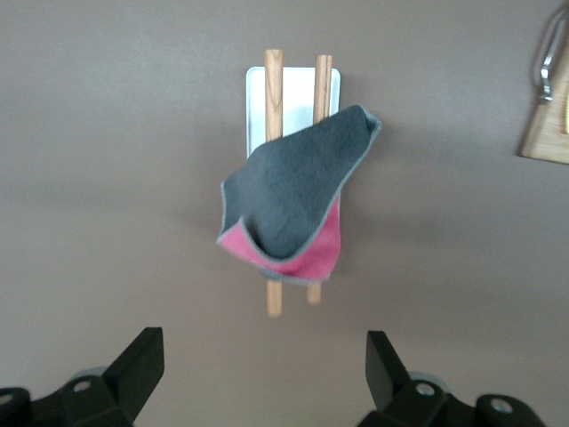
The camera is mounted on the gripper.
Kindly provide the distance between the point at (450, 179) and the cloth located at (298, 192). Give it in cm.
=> The direct distance between the point at (450, 179) and the cloth located at (298, 192) works out to 24 cm.
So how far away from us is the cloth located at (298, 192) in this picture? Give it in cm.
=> Along the camera's viewing axis, the cloth located at (298, 192) is 30 cm out.
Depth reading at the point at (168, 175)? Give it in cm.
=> The point at (168, 175) lies at roughly 43 cm from the camera.
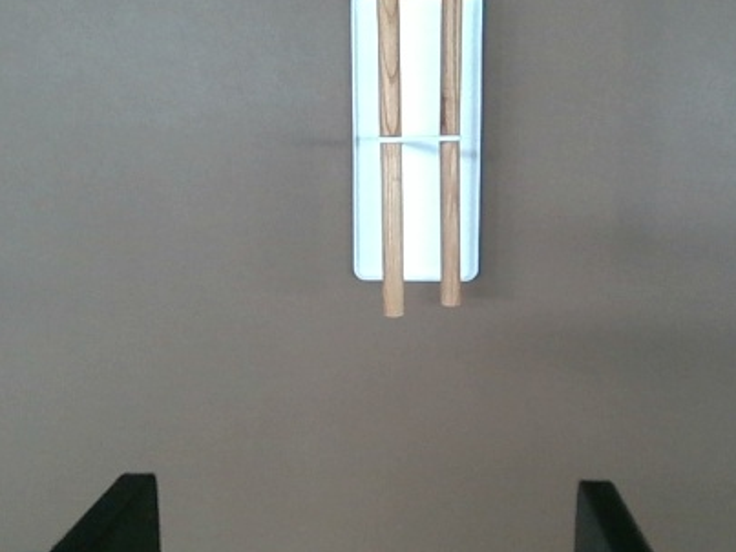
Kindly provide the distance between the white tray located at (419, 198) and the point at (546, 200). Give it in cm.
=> The direct distance between the white tray located at (419, 198) and the point at (546, 200) works out to 11 cm.
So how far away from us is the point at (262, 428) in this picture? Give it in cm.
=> Along the camera's viewing axis, the point at (262, 428) is 65 cm out.
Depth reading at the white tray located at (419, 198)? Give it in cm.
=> The white tray located at (419, 198) lies at roughly 59 cm from the camera.
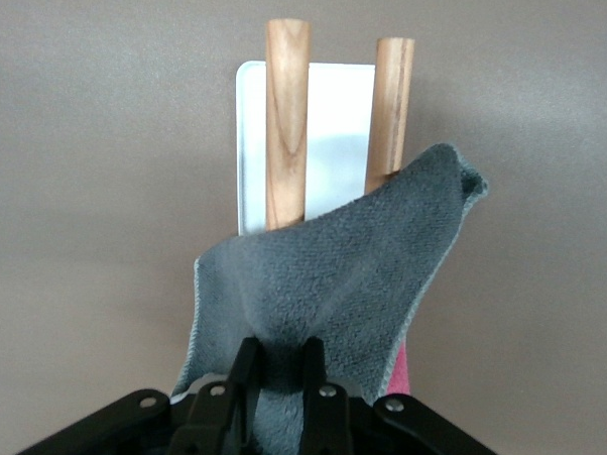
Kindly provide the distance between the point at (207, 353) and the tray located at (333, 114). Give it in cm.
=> The direct distance between the point at (207, 353) and the tray located at (333, 114) works out to 16 cm.
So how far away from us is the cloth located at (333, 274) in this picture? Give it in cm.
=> Along the camera's viewing axis, the cloth located at (333, 274) is 15 cm out.
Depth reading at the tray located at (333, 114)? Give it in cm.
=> The tray located at (333, 114) lies at roughly 26 cm from the camera.
